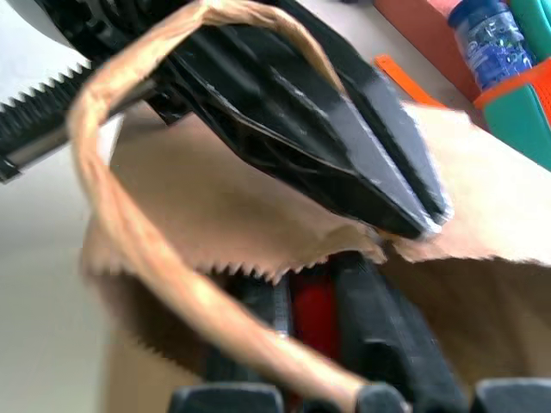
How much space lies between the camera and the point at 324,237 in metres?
0.08

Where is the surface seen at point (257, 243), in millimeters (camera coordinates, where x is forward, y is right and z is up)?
(77, -3, -8)

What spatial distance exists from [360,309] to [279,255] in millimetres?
21

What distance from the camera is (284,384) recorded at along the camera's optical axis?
0.184ft

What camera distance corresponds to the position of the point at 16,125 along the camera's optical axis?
3.48 inches

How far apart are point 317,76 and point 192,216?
0.04m

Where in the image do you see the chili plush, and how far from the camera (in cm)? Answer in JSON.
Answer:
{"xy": [312, 312], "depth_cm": 6.6}

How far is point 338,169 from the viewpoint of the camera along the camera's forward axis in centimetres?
6.9

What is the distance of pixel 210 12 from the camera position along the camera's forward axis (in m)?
0.08

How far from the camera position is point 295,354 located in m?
0.06

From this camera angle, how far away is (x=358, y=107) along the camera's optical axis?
0.249 feet

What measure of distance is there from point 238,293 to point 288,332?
1.2 centimetres

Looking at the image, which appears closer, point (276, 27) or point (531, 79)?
point (276, 27)

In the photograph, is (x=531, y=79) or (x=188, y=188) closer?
(x=188, y=188)

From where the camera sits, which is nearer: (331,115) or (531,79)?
(331,115)

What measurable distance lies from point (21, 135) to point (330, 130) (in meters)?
0.08

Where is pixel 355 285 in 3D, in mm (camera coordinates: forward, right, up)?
(66, 16, -15)

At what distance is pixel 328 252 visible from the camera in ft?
0.24
